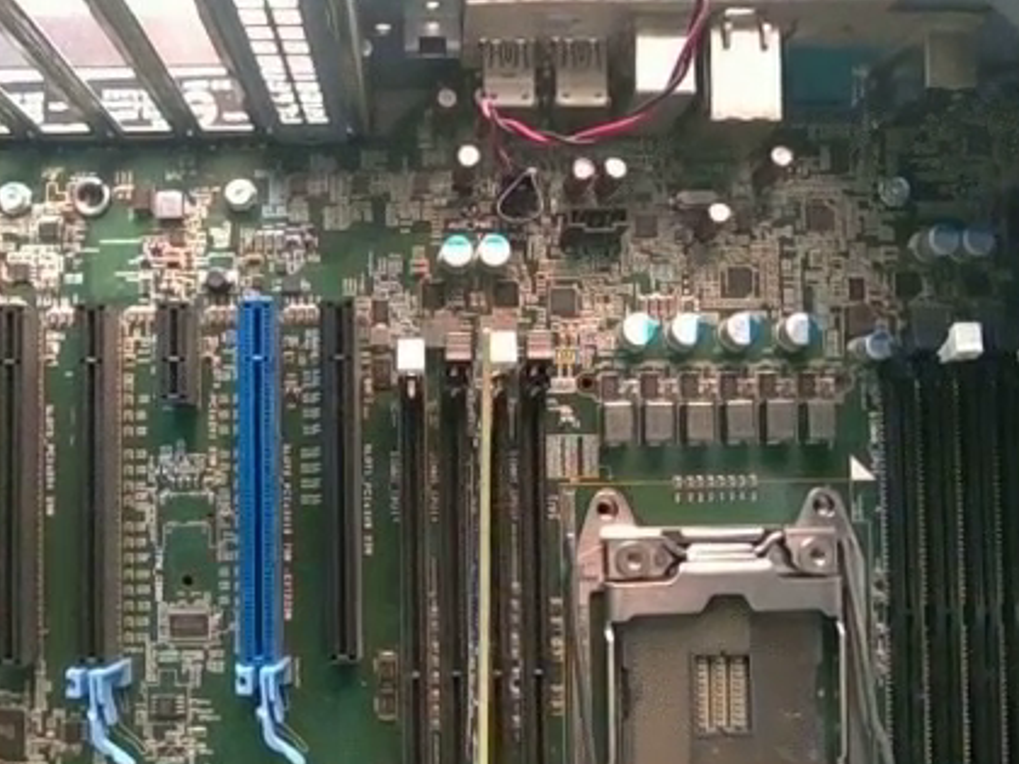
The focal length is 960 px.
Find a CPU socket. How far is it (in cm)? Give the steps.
Position in the image: (721, 646)
Endpoints: (571, 694), (867, 690)
Span in the image = sqrt((867 - 571)^2 + (694 - 690)^2) = 296 px
True span ≈ 7.6 cm
Depth = focal length * true span / span in the image = 960 * 7.6 / 296 = 24.6 cm
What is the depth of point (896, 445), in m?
0.245
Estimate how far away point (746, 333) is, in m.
0.240
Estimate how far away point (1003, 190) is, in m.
0.251
